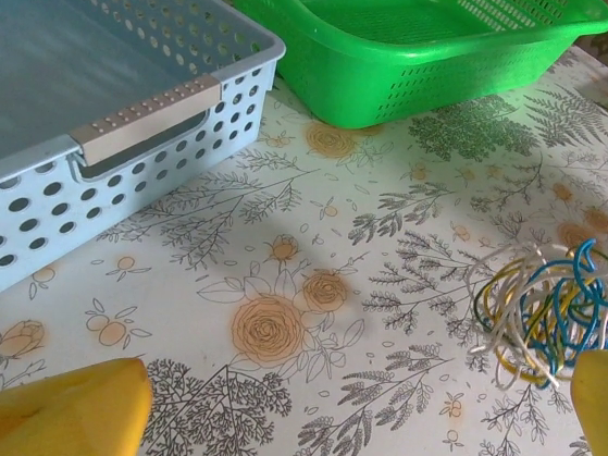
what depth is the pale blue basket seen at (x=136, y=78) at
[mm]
334 mm
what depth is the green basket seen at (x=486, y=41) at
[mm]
310 mm
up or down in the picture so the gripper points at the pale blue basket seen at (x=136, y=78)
up
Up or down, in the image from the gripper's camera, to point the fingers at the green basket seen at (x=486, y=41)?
up
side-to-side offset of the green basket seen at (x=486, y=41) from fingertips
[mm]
97 mm to the right
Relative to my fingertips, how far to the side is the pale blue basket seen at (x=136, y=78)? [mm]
174 mm to the left
